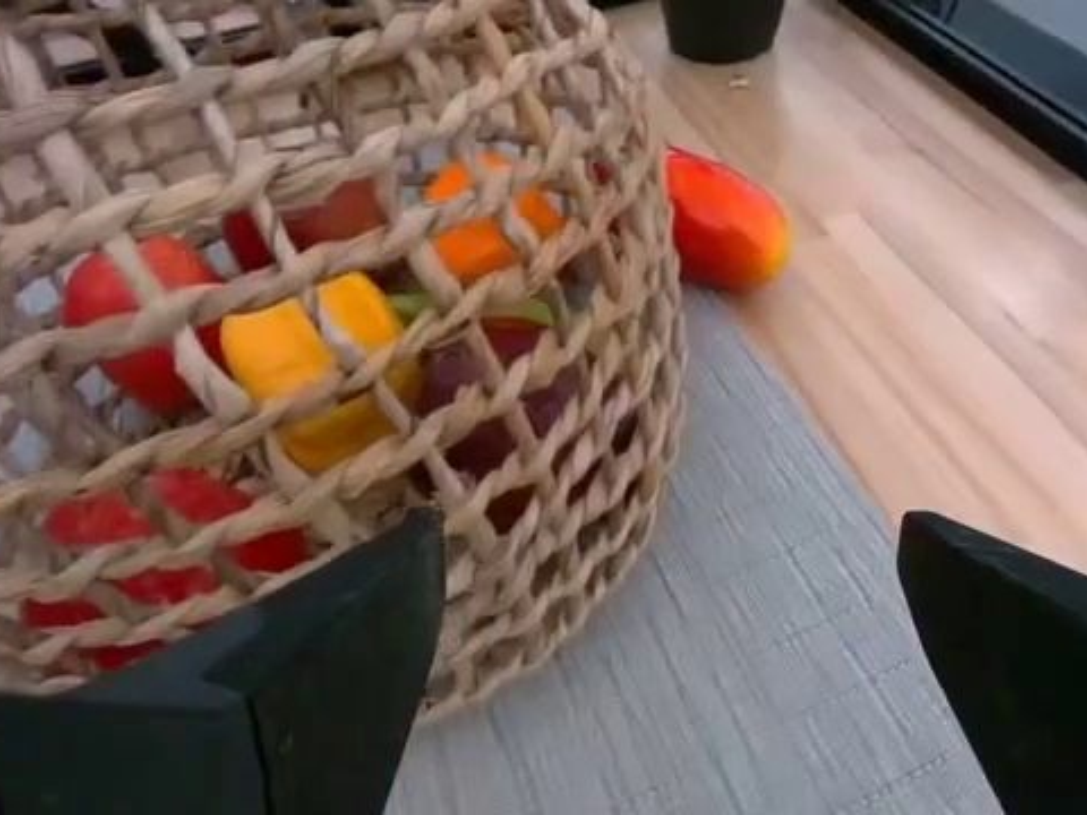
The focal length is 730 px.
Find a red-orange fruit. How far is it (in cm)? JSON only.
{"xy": [728, 218], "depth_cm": 34.9}
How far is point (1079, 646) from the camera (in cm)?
7.1
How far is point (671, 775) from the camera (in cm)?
23.7
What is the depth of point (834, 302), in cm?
36.9
